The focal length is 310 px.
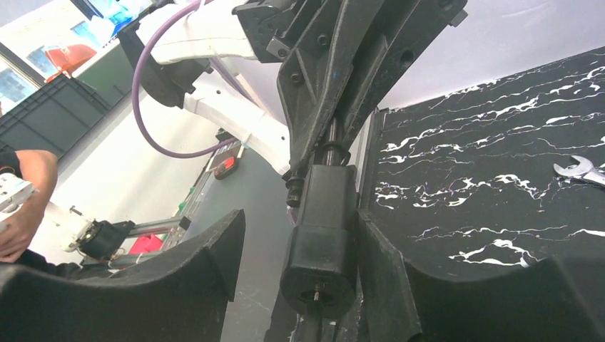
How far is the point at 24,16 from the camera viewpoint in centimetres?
224.0

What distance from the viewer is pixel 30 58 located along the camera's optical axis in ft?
7.366

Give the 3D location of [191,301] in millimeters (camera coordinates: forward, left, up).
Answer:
(77, 28, -32)

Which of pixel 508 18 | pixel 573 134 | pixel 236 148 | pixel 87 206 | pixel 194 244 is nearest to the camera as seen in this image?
pixel 194 244

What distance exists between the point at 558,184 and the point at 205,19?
0.478 m

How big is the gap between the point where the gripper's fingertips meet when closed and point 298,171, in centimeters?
2.1

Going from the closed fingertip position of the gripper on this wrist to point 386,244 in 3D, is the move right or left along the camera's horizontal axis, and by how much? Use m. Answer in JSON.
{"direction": "right", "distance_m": 0.027}

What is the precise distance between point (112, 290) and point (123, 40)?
1.440 ft

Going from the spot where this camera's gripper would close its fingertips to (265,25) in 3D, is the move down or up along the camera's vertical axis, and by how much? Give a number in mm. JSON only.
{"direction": "up", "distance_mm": 153}

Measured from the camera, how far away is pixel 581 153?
0.408 m

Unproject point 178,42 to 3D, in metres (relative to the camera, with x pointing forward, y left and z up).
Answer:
(0.375, 0.152, 0.161)

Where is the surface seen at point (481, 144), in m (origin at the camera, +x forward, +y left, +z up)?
(0.506, -0.294, 0.049)

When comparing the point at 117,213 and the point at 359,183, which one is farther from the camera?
the point at 117,213

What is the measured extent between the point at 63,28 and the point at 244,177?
8.508ft

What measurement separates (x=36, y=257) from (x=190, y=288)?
1.164 m

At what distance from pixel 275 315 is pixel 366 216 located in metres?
0.435

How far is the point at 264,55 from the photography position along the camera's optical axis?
0.308 m

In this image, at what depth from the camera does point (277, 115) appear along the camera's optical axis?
2.854 ft

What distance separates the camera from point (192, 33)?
353 millimetres

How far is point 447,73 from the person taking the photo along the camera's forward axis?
66.6 cm

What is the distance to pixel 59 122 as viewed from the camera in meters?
1.875

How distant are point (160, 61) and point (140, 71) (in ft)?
0.097

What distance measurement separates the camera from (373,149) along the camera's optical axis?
0.646 meters

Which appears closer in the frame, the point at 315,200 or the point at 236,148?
the point at 315,200

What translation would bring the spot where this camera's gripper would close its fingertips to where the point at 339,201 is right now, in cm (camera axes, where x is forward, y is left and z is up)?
(-2.8, -1.6, 0.8)

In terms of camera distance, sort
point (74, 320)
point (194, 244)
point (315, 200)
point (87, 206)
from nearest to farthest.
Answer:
point (74, 320)
point (194, 244)
point (315, 200)
point (87, 206)

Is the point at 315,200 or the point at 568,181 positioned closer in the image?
the point at 315,200
